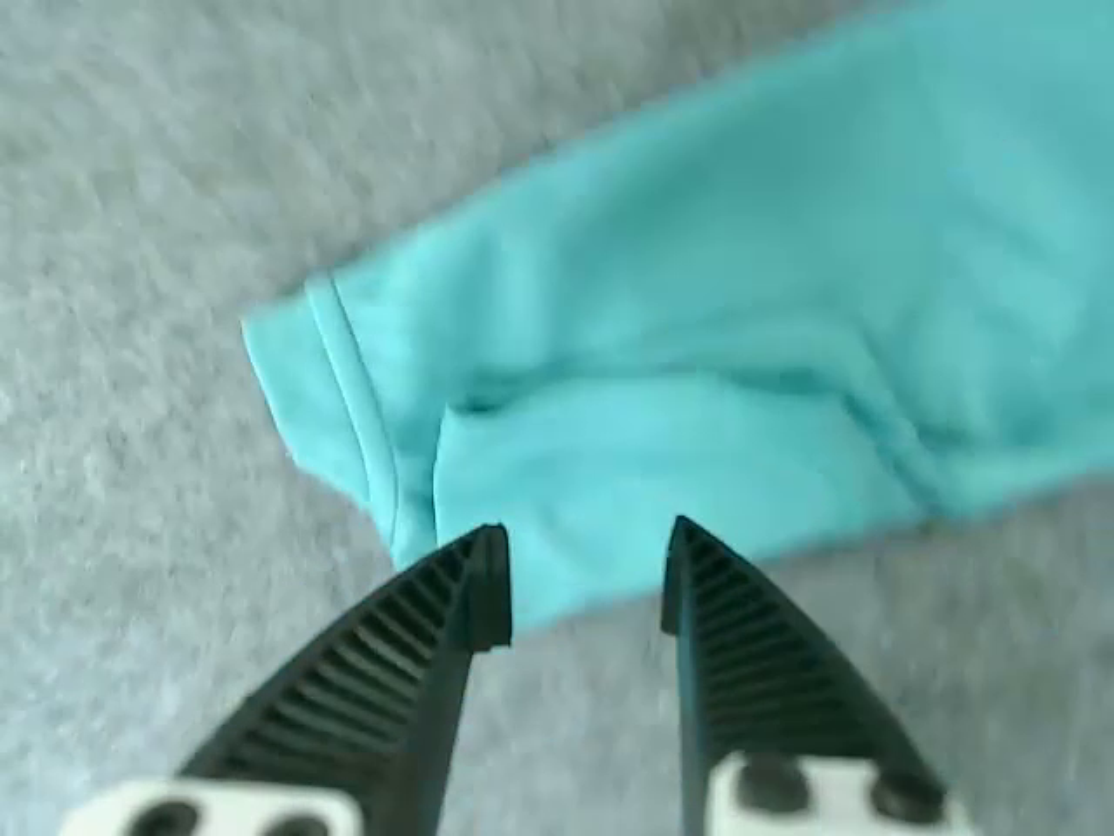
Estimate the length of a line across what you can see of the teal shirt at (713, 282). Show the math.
True size ≈ 12.5 cm
Opposite edges: (658, 107), (798, 546)
Apparent size = √((798 − 658)² + (546 − 107)²) = 461 px
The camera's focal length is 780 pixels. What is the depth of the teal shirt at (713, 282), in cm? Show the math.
Distance from the camera = focal length × true size ÷ apparent size = 780 × 12.5 ÷ 461 = 21.1 cm
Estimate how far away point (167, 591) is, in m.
0.251
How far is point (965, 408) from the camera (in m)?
0.213
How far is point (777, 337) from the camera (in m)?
0.216
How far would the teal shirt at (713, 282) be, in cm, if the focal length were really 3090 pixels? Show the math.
Distance from the camera = focal length × true size ÷ apparent size = 3090 × 12.5 ÷ 461 = 83.8 cm
